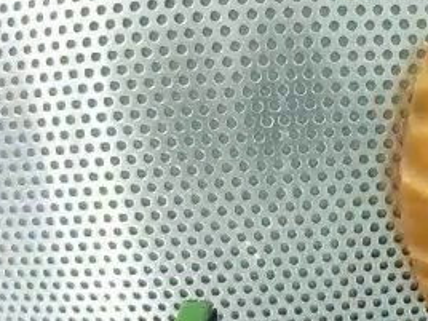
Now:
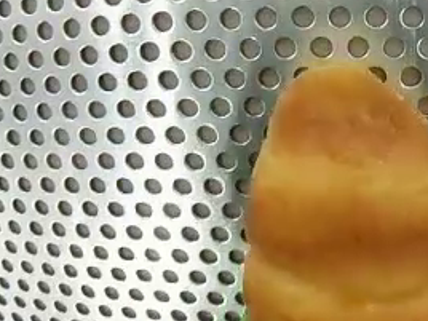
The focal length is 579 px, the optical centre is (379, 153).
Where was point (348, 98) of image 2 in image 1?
out of view
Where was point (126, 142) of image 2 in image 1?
[322, 91]
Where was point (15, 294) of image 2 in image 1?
[218, 205]
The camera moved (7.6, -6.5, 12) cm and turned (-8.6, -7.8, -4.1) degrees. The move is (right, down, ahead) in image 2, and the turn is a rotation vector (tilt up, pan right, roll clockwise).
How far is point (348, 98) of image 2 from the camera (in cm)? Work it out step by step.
Same point in image 1: out of view, so can't triangulate
Estimated depth ≈ 10.1 cm
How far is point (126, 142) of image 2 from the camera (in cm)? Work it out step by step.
Same point in image 1: (322, 91)
Lens distortion: too large to triangulate
Estimated depth ≈ 13.6 cm
